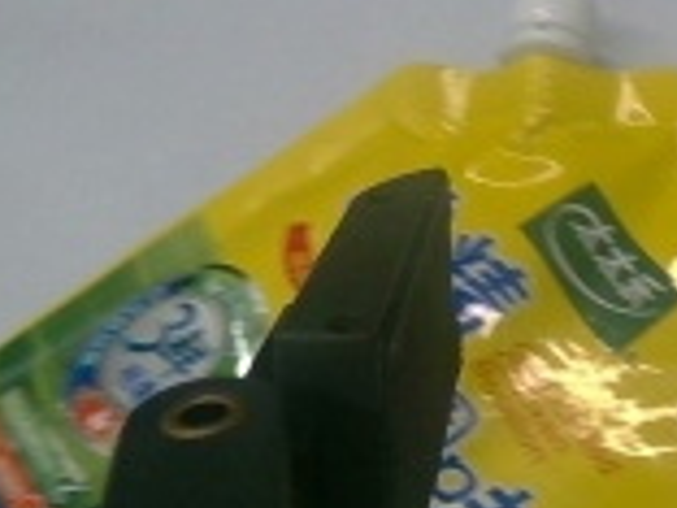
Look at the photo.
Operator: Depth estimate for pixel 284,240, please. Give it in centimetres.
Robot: around 21.0 centimeters
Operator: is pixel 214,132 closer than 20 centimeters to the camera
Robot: no
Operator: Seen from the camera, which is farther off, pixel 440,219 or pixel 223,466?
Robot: pixel 440,219
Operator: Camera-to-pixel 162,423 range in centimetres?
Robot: around 7.2 centimeters
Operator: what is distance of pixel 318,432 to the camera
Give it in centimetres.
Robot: around 7.5 centimeters
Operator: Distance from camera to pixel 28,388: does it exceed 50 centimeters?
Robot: no
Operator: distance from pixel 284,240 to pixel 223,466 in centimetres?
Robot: around 14.4 centimeters
